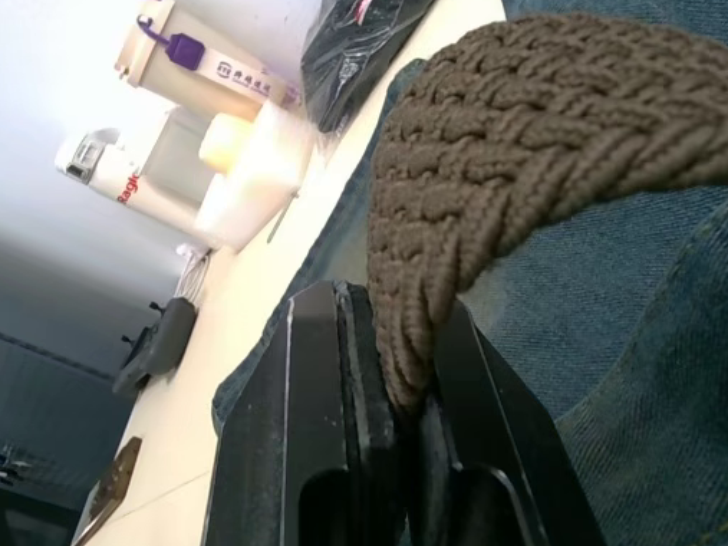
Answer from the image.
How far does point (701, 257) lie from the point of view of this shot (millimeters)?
~118 millimeters.

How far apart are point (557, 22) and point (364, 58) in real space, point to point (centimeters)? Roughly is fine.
~43 centimeters.

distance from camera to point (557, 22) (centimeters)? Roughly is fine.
~7 centimeters.

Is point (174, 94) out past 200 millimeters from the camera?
Yes.

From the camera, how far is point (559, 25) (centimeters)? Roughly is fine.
~7 centimeters.

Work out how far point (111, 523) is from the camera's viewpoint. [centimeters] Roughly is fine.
~61 centimeters.

